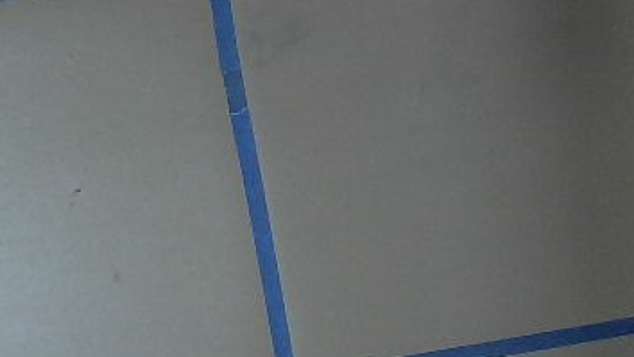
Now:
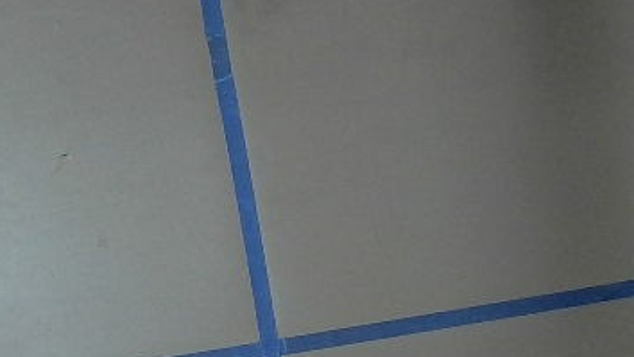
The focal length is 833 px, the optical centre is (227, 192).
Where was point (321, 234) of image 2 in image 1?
[340, 268]
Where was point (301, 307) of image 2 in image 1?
[319, 342]
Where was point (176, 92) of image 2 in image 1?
[191, 126]
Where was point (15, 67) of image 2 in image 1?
[27, 102]
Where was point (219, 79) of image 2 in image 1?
[235, 113]
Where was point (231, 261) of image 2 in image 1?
[248, 295]
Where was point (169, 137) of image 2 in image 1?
[184, 171]
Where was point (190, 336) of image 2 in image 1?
out of view
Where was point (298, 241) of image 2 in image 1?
[316, 275]
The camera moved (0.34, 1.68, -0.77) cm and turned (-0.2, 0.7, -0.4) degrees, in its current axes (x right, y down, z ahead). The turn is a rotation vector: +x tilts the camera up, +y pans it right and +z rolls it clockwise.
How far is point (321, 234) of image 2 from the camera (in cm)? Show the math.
Match in image 1: (340, 268)
Lens distortion: small
Without the rotation = (340, 268) rotated by (0.2, -0.7, 0.4) degrees = (329, 266)
Shift in y = 266 − 234 = 32 px
Pixels from centre = 266 − 192 = 74 px
Depth = (focal length × move down − pixels from centre × move ahead) / shift = (833 × 1.68 − 74 × (-0.77)) / 32 = (1399.44 − (-56.98)) / 32 = 1456.42 / 32 = 45.5 cm
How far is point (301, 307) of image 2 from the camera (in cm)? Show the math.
Match in image 1: (319, 342)
Lens distortion: small
Without the rotation = (319, 342) rotated by (0.2, -0.7, 0.4) degrees = (308, 339)
Shift in y = 339 − 307 = 32 px
Pixels from centre = 339 − 192 = 147 px
Depth = (focal length × move down − pixels from centre × move ahead) / shift = (833 × 1.68 − 147 × (-0.77)) / 32 = (1399.44 − (-113.19)) / 32 = 1512.63 / 32 = 47.3 cm
